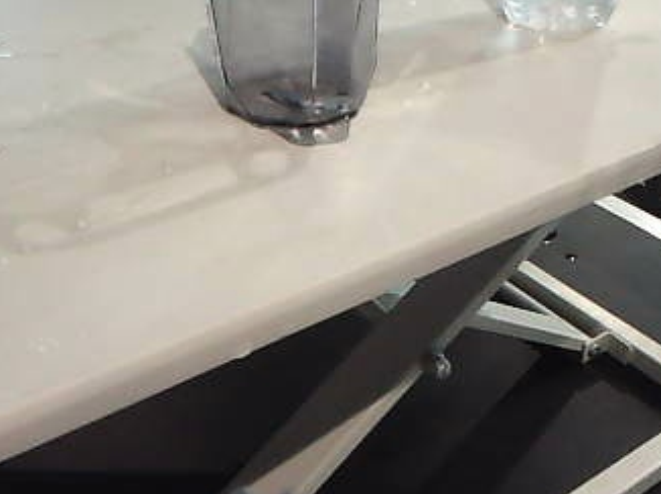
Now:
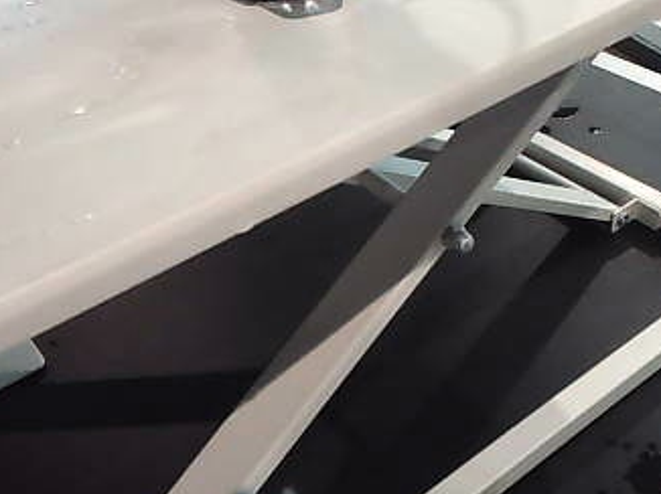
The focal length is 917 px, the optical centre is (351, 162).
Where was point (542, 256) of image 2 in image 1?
[512, 381]
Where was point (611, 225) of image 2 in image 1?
[582, 356]
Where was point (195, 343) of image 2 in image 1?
[160, 441]
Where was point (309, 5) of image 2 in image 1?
[316, 133]
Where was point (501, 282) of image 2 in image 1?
[471, 405]
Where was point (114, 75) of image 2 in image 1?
[126, 188]
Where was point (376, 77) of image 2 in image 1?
[375, 214]
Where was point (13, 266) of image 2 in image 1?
[17, 377]
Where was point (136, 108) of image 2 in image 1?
[145, 224]
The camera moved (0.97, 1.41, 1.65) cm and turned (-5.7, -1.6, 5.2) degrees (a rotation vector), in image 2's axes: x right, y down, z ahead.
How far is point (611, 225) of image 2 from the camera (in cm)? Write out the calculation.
In image 1: (582, 356)
Lens distortion: small
Corrected for the turn = (582, 356) rotated by (5.7, 1.6, -5.2) degrees = (618, 241)
Disparity in y = 241 - 225 = 16 px
Pixels from centre = 241 - 162 = 79 px
Depth = (focal length · move down - pixels from centre · move ahead) / disparity = (917 · 1.41 - 79 · 1.65) / 16 = (1292.97 - 130.35) / 16 = 1162.62 / 16 = 72.7 cm
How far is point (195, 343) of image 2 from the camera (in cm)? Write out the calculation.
In image 1: (160, 441)
Lens distortion: small
Corrected for the turn = (160, 441) rotated by (5.7, 1.6, -5.2) degrees = (212, 357)
Disparity in x = 212 - 195 = 17 px
Pixels from centre = 212 - 351 = -139 px
Depth = (focal length · move right - pixels from centre · move ahead) / disparity = (917 · 0.97 - (-139) · 1.65) / 17 = (889.49 - (-229.35)) / 17 = 1118.84 / 17 = 65.8 cm
